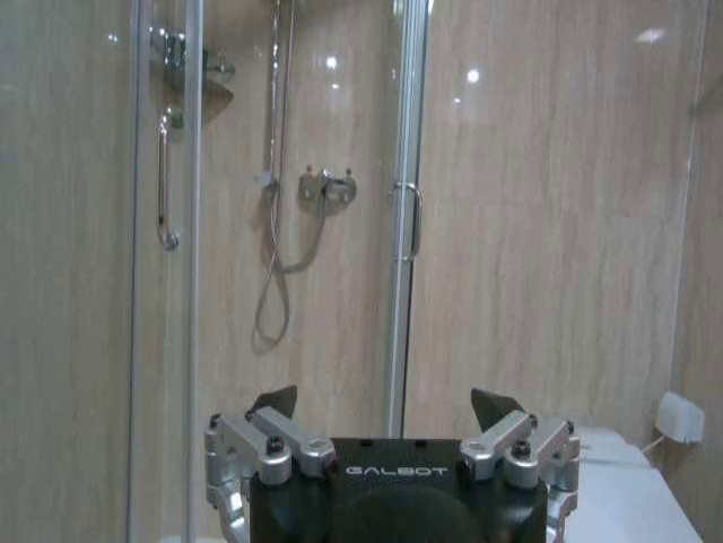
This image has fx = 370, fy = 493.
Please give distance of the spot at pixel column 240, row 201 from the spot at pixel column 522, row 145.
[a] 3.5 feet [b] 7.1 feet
a

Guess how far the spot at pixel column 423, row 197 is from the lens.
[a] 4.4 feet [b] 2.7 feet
a

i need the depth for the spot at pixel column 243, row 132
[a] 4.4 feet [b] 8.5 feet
a

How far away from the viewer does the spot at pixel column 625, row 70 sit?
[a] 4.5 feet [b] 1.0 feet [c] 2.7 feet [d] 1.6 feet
a

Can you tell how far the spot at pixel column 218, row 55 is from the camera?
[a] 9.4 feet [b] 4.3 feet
b

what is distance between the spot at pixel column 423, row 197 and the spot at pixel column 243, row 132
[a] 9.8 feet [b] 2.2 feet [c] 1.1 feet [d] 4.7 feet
b

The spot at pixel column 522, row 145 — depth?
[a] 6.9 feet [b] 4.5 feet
b

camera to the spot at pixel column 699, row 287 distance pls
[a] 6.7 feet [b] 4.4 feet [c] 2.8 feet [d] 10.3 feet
b

